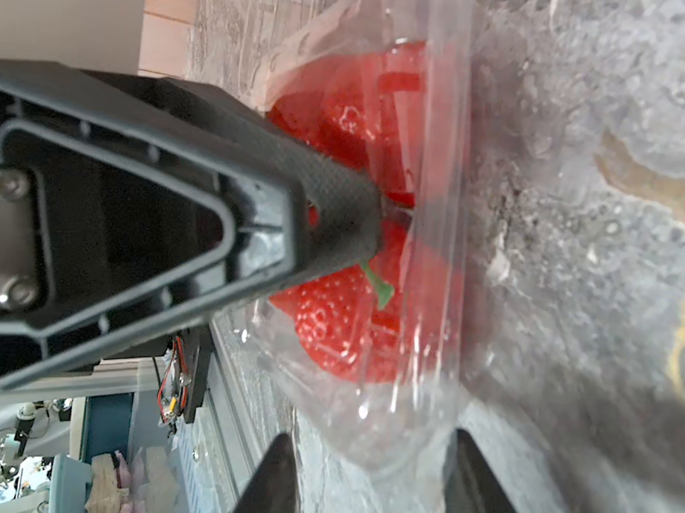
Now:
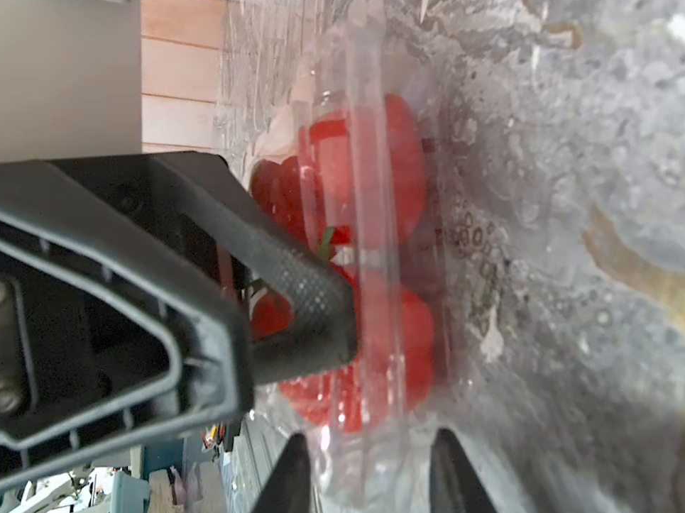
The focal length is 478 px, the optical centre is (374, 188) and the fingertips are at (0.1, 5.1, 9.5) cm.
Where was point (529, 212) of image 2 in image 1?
[541, 144]
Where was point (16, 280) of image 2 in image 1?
[40, 172]
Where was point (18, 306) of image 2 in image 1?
[39, 200]
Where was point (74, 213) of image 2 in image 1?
[113, 101]
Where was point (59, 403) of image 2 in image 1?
[81, 295]
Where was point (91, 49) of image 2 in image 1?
out of view
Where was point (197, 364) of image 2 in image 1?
[251, 232]
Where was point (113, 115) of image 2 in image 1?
[116, 37]
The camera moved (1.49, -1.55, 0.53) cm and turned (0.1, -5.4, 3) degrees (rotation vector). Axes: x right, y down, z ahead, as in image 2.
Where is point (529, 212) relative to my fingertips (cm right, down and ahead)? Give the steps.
Same point in image 1: (541, 144)
Lens distortion: small
Without the rotation = (541, 144) rotated by (-0.1, 5.4, -3) degrees = (591, 133)
Parallax in y = 133 - 212 = -79 px
Pixels from centre = 133 - 188 = -55 px
Depth = (focal length × move down - pixels from centre × move ahead) / parallax = (478 × (-1.55) - (-55) × 0.53) / (-79) = (-740.9 - (-29.15)) / (-79) = -711.75 / (-79) = 9.0 cm
Right of the camera = (x - centre x) × depth / focal length = (529 - 374) × 9.0 / 478 = 2.9 cm
Down from the camera = (y - centre y) × depth / focal length = (212 - 188) × 9.0 / 478 = 0.5 cm
Offset = (right, down, depth) - fingertips = (2.9, 0.5, 9.0) - (0.1, 5.1, 9.5) = (2.8, -4.6, -0.5) cm
If I closed now, would that point be between the fingertips? no
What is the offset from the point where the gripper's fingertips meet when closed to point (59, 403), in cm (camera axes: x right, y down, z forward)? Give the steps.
Same point in image 1: (81, 295)
Lens distortion: small, but non-square pixels can throw off triangulation
Estimated depth ≈ 10.0 cm
Right of the camera ≈ -6.6 cm
Down from the camera ≈ 4.2 cm
Offset = (right, down, depth) - fingertips = (-6.6, 4.2, 10.0) - (0.1, 5.1, 9.5) = (-6.7, -0.9, 0.5) cm
If I closed now, would that point be between the fingertips? no
